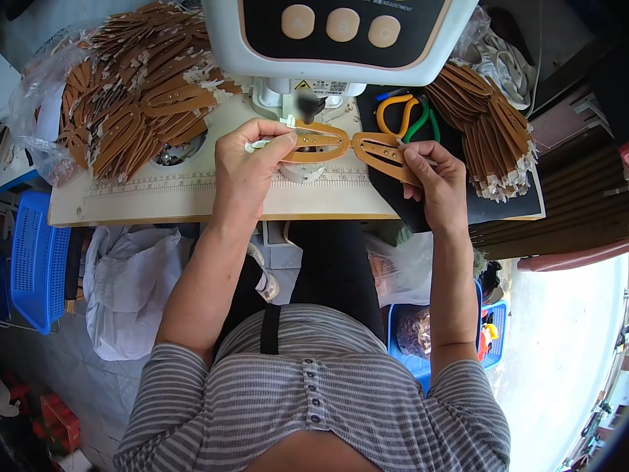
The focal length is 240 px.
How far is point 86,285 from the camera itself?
0.42 meters

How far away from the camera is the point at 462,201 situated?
0.774 feet

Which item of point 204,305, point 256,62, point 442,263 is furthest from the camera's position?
point 442,263

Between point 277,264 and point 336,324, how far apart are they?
645mm

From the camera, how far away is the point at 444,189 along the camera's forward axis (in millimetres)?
231

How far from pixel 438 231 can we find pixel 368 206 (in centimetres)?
9.4

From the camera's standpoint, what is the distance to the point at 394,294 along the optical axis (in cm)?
81.8

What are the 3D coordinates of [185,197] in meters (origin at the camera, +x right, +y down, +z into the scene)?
(-0.164, -0.049, 0.274)

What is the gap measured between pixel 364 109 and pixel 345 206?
0.498 feet

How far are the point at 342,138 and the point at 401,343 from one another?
0.94 m

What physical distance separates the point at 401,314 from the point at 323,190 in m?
0.86

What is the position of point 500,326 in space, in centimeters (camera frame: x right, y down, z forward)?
(124.8, 60.2, 117.4)

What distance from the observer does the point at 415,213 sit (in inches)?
11.54

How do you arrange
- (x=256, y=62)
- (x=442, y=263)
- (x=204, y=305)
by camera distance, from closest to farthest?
(x=256, y=62), (x=204, y=305), (x=442, y=263)

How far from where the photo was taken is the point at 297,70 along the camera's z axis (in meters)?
0.08

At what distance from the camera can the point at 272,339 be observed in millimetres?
318

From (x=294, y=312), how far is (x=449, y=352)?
0.27 meters

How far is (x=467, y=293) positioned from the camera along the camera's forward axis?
0.896ft

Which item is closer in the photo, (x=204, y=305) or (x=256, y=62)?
(x=256, y=62)

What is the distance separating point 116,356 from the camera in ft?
1.24

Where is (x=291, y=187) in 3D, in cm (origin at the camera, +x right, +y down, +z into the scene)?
(-2.7, -5.8, 28.7)
